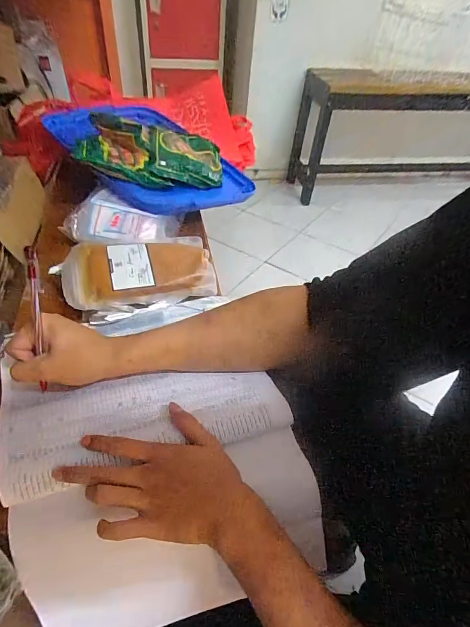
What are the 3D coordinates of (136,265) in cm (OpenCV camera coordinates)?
(-14.2, -6.1, 51.4)

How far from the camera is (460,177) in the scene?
2.095 metres

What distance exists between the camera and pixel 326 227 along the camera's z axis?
5.637 feet

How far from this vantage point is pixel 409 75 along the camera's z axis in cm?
182.1

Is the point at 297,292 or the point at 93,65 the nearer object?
the point at 297,292

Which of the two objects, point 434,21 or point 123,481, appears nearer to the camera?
point 123,481

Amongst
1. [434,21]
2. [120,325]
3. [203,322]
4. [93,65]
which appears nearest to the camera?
[203,322]

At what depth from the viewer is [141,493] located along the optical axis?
0.907 feet

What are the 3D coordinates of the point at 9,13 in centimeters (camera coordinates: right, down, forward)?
(-62.3, -79.3, 110.6)

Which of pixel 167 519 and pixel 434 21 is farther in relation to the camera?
pixel 434 21

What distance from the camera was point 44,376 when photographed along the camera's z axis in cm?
33.4

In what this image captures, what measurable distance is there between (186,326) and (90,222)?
32.9cm

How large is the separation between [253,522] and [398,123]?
1.902 metres

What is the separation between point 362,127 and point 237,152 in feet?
2.946

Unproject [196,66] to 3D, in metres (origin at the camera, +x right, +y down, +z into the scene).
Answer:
(-0.196, -1.140, 1.946)

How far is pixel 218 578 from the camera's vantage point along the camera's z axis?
1.067 ft

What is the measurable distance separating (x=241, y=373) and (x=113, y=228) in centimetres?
35.5

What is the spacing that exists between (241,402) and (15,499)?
240 millimetres

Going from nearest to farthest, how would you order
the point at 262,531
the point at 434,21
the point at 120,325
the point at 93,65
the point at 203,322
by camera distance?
the point at 262,531
the point at 203,322
the point at 120,325
the point at 93,65
the point at 434,21

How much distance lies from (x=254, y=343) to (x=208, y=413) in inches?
3.67

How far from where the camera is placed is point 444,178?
2024mm

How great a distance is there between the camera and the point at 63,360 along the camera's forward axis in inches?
13.45

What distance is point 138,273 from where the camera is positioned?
50.6cm
